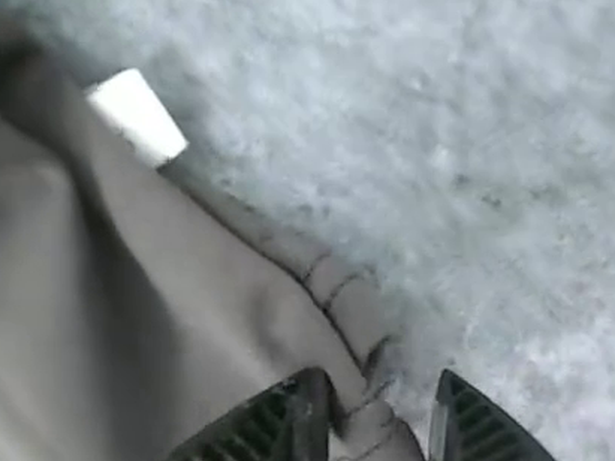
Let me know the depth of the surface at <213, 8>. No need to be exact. 112 mm
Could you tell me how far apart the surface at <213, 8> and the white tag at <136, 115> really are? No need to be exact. 23 mm
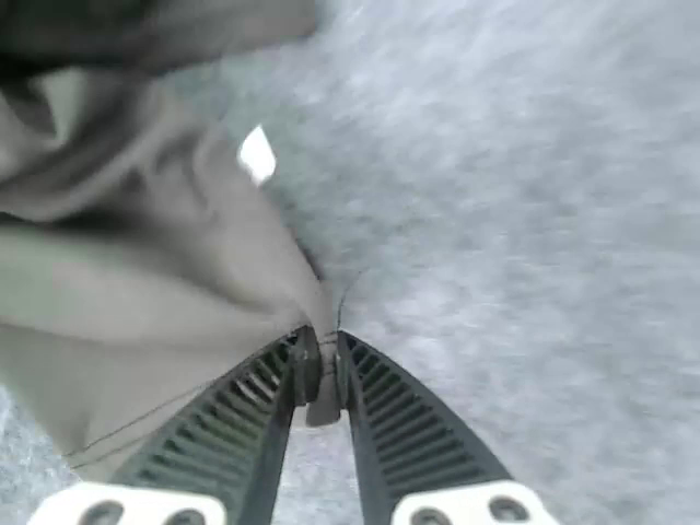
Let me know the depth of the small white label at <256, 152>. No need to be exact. 184 mm
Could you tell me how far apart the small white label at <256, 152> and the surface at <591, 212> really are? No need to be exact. 131 mm
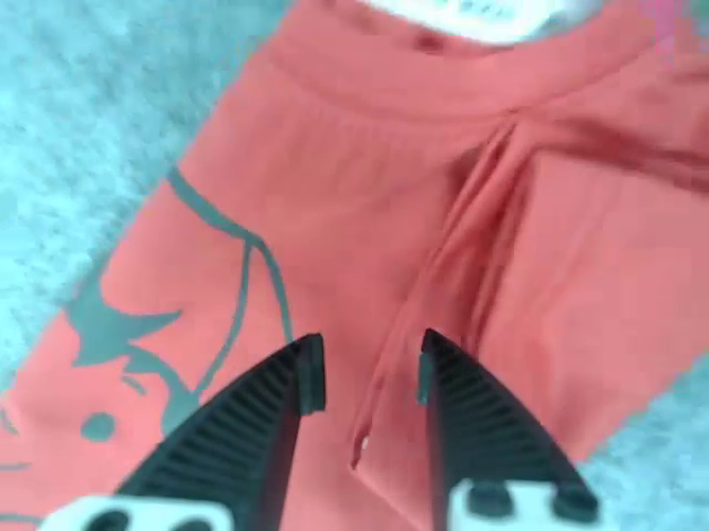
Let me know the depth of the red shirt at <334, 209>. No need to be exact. 137 mm
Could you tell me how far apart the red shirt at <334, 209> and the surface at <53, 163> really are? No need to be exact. 83 mm
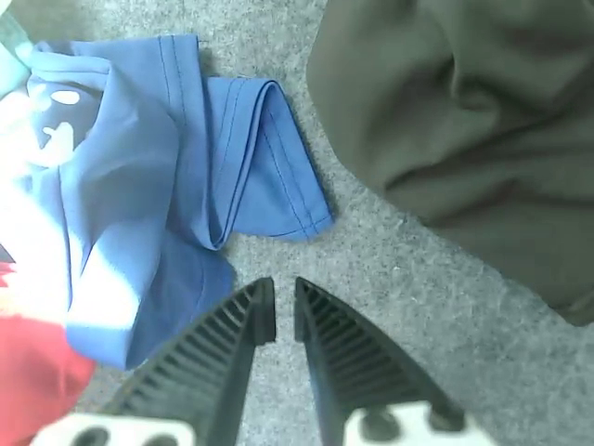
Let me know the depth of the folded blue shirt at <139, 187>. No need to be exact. 187 mm
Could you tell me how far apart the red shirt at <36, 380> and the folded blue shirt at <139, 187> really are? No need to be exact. 113 mm
